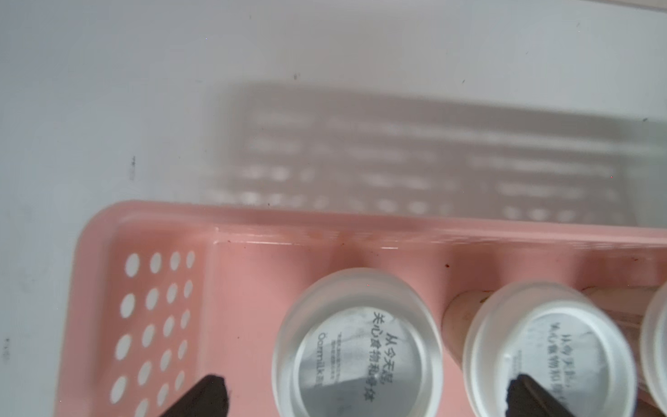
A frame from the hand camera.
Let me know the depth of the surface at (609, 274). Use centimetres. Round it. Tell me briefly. The surface at (609, 274) is at a depth of 20 centimetres.
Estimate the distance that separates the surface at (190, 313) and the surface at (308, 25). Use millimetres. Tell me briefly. A string stretched from the surface at (190, 313) to the surface at (308, 25) would measure 190 millimetres.
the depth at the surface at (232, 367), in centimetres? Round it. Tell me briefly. The range from the camera to the surface at (232, 367) is 19 centimetres.
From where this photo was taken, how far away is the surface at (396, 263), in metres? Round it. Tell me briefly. From where the picture was taken, the surface at (396, 263) is about 0.20 metres away.
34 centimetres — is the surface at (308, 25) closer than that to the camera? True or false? True
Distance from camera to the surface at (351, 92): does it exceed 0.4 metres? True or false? False
